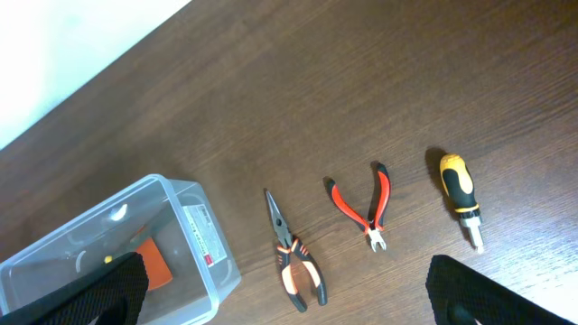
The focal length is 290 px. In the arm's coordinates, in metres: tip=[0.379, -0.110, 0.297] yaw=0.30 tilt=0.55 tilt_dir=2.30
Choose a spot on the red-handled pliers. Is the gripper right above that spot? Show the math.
Red-handled pliers: pixel (370, 227)
Going straight down, the gripper lands at: (344, 203)
Offset right in the picture ≈ 0.033 m
Offset up in the picture ≈ -0.029 m
Picture right, in the arm's axes = (cos(yaw), sin(yaw)) = (cos(0.30), sin(0.30)) = (0.955, 0.296)
Picture up, in the arm's axes = (-sin(yaw), cos(yaw)) = (-0.296, 0.955)
Move = offset right · picture right + offset up · picture up = 0.033 · (0.955, 0.296) + (-0.029) · (-0.296, 0.955) = (0.040, -0.018) m
Target = tip + move = (0.379, -0.110) + (0.040, -0.018) = (0.419, -0.128) m
Distance to move = √(0.040² + (-0.018)²) = 0.044 m
Lined up (within 0.02 m)? 0.044 ≥ 0.02, so no
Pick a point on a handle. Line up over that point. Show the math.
Handle: pixel (456, 177)
Going straight down, the gripper lands at: (344, 203)
Offset right in the picture ≈ 0.128 m
Offset up in the picture ≈ 0.034 m
Picture right, in the arm's axes = (cos(yaw), sin(yaw)) = (cos(0.30), sin(0.30)) = (0.955, 0.296)
Picture up, in the arm's axes = (-sin(yaw), cos(yaw)) = (-0.296, 0.955)
Move = offset right · picture right + offset up · picture up = 0.128 · (0.955, 0.296) + 0.034 · (-0.296, 0.955) = (0.112, 0.070) m
Target = tip + move = (0.379, -0.110) + (0.112, 0.070) = (0.491, -0.040) m
Distance to move = √(0.112² + 0.070²) = 0.132 m
Lined up already (within 0.02 m)? 0.132 ≥ 0.02, so no
